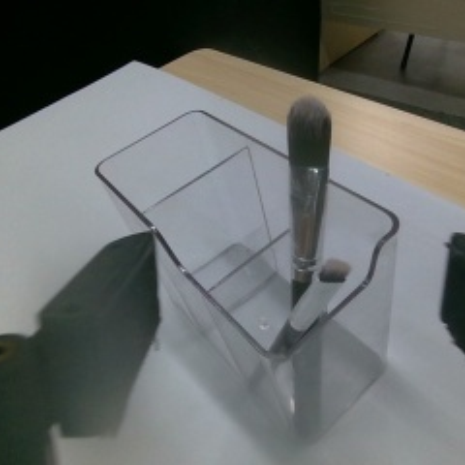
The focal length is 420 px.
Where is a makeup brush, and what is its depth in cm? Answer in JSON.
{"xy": [307, 121], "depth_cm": 15.0}
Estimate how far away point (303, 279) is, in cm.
16.7
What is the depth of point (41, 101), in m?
0.801
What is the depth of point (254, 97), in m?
0.463
